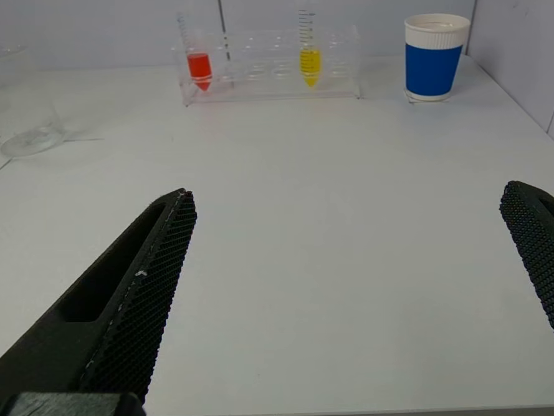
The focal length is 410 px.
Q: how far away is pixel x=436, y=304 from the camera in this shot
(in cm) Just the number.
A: 25.6
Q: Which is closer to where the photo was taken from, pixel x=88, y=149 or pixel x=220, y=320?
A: pixel x=220, y=320
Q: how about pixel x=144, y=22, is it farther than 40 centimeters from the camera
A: yes
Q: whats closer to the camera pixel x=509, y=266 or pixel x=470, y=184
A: pixel x=509, y=266
